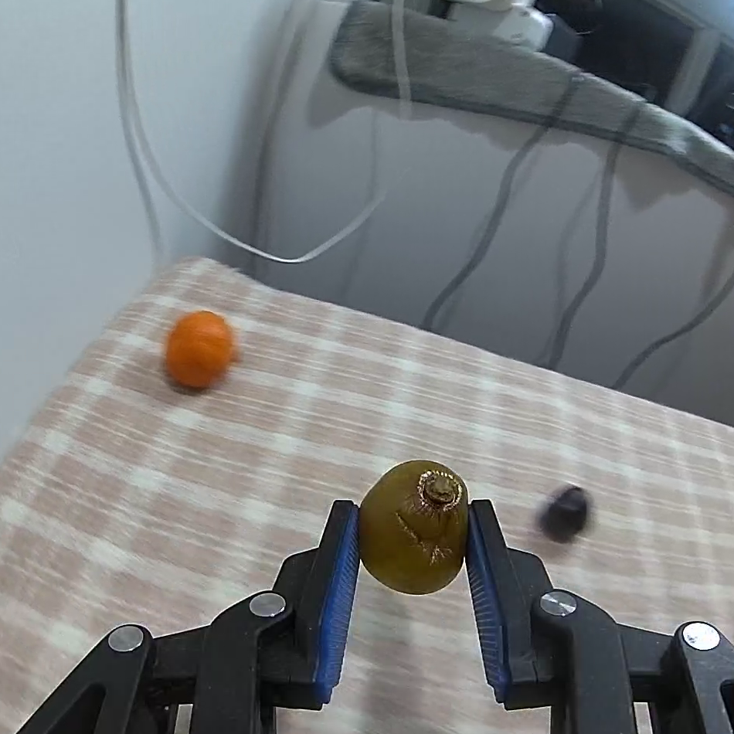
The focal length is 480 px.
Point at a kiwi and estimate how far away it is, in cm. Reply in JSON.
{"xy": [414, 528], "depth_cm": 11.1}
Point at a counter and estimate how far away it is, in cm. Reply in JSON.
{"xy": [73, 574], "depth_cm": 13.6}
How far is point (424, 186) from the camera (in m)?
0.419
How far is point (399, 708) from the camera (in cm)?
14.1
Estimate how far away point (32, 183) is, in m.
0.131
